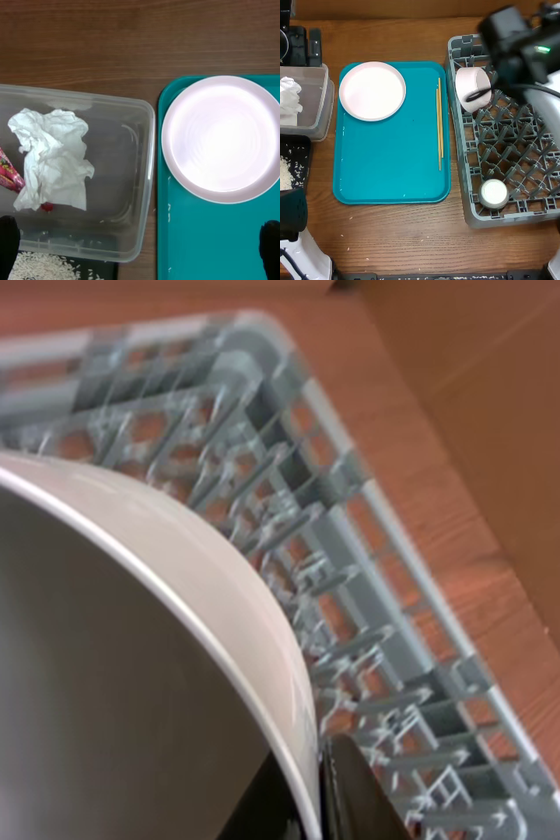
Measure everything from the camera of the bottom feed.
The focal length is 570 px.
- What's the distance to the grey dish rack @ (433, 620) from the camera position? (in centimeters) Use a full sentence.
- The grey dish rack @ (433, 620) appears at a camera distance of 44.1 cm.
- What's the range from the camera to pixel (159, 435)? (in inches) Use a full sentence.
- The distance from the camera to pixel (159, 435) is 18.1 in.
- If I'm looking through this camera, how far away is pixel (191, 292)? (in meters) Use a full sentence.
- From the lens, pixel (191, 292) is about 0.553 m away.
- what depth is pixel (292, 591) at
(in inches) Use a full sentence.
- Pixel (292, 591) sits 18.2 in from the camera.
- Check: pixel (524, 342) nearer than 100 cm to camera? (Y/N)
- Y
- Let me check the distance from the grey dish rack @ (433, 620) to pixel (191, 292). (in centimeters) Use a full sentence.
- Going straight from the grey dish rack @ (433, 620) to pixel (191, 292) covers 38.5 cm.
